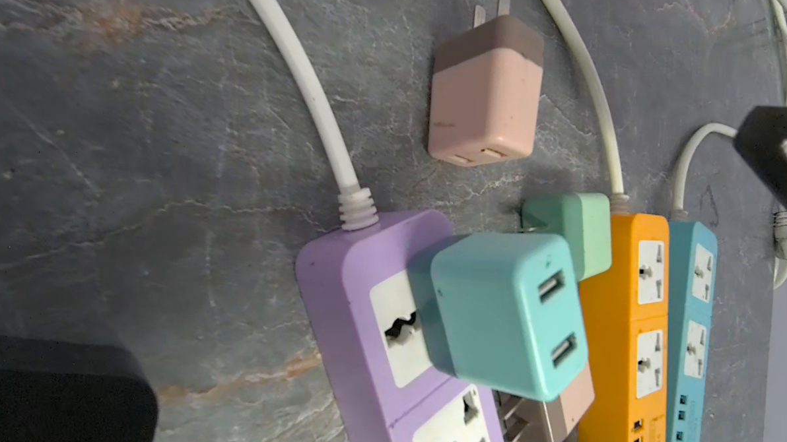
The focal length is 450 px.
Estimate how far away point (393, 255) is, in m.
0.14
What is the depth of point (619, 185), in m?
0.27
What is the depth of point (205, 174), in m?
0.14
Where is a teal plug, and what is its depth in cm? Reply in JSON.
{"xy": [502, 316], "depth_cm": 11.9}
